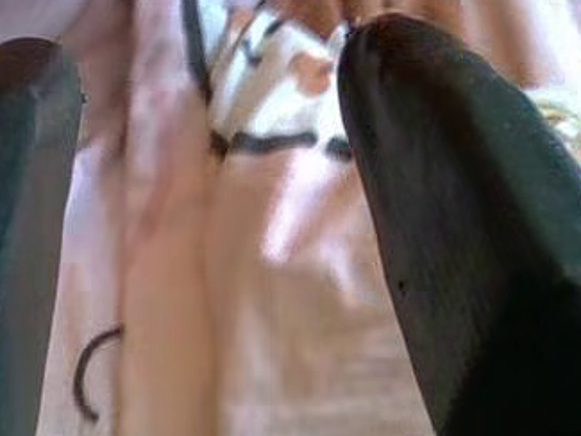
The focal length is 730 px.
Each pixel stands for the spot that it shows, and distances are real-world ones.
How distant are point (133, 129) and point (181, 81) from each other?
34 mm

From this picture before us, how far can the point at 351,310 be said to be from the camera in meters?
0.285

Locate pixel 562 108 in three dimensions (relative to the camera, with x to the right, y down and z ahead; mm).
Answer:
(129, -54, 360)

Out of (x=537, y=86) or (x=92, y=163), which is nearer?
(x=92, y=163)

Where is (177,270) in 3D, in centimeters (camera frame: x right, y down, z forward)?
(-5.1, 2.3, 32.0)

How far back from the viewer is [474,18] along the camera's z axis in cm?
45.0

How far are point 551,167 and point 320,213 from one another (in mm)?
231

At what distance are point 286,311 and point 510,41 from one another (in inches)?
9.73

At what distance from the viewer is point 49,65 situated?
0.080 metres

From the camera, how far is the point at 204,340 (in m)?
0.306

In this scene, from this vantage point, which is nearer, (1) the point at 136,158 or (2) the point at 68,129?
(2) the point at 68,129

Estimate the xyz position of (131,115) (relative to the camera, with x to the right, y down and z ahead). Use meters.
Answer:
(-0.079, -0.050, 0.343)

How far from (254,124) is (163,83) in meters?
0.053

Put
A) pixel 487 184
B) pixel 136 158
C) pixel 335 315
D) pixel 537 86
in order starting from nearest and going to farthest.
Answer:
1. pixel 487 184
2. pixel 335 315
3. pixel 136 158
4. pixel 537 86

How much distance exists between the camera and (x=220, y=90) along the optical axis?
34.4 centimetres

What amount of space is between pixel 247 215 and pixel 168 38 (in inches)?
4.12

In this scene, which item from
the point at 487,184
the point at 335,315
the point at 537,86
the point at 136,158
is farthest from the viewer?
the point at 537,86

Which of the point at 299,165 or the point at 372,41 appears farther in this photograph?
the point at 299,165

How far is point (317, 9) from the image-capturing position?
43.7cm

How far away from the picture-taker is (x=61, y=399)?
0.306m

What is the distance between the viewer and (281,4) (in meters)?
0.434

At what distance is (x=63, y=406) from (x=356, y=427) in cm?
12.3

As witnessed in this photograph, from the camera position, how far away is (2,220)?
0.059 metres
